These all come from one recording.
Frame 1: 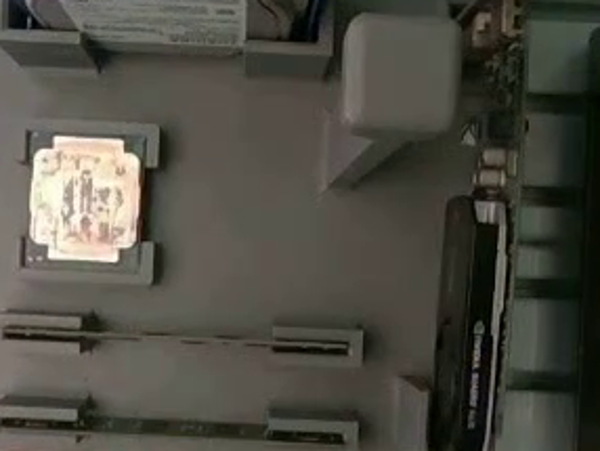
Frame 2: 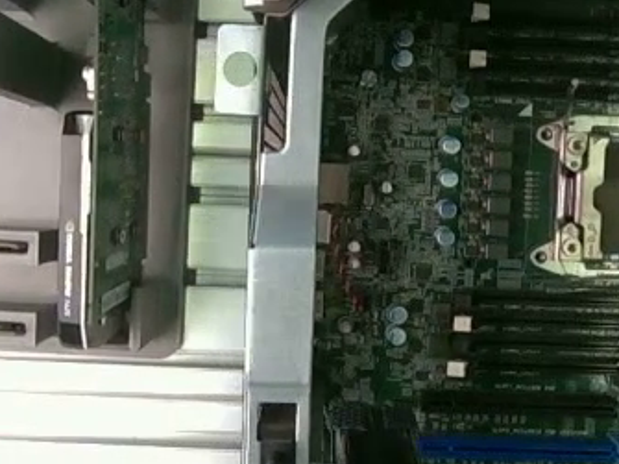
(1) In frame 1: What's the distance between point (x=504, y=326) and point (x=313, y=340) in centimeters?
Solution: 8.1
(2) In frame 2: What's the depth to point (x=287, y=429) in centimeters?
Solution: 18.8
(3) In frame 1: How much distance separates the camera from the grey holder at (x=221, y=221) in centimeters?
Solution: 34.1
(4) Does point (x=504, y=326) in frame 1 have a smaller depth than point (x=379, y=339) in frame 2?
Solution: Yes
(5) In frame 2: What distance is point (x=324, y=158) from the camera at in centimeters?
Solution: 31.7
